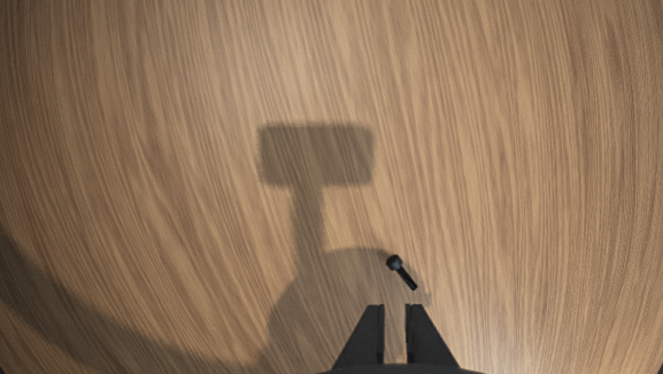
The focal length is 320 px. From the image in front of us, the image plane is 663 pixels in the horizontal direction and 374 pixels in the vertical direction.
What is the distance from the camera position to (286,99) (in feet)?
0.542

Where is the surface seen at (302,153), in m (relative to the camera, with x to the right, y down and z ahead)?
(-0.015, -0.018, 0.173)

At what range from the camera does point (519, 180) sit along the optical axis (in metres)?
0.193

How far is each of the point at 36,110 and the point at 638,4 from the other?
48.6cm

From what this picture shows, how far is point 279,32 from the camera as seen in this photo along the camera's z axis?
15.6 cm

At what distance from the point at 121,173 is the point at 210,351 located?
0.129 metres

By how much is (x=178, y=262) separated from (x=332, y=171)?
10.8 centimetres

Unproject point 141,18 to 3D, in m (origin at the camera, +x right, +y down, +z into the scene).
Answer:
(-0.109, -0.091, 0.144)

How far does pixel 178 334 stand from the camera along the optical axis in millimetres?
191

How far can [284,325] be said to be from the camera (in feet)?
0.649

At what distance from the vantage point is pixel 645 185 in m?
0.216

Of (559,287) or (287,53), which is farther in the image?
(559,287)

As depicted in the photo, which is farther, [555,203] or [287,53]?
[555,203]

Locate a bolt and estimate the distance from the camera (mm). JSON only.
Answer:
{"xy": [401, 271], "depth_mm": 190}

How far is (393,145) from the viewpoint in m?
0.178

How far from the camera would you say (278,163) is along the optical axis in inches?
6.81

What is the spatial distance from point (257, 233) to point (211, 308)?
0.062m
